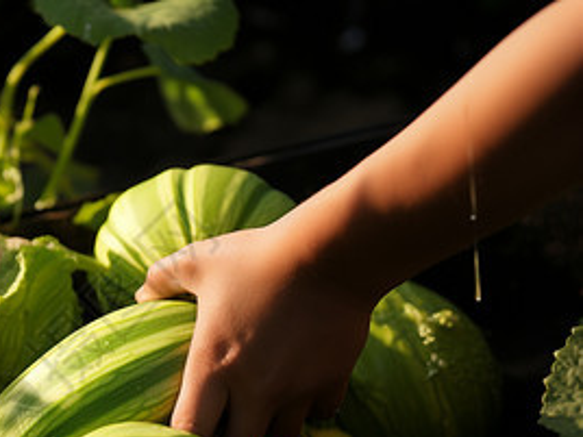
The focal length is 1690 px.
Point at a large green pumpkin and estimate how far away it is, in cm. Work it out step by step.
Location: (177, 220)
Opposite edges: (98, 261), (262, 179)
Size in the image = √((262 − 98)² + (261 − 179)²) = 183 px
True size ≈ 14.3 cm
Depth = focal length × true size / size in the image = 1690 × 14.3 / 183 = 132.1 cm
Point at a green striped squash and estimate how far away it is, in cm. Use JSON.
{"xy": [94, 381], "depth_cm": 117.0}
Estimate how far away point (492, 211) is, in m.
1.041
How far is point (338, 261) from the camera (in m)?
1.083
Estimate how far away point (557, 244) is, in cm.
145.1
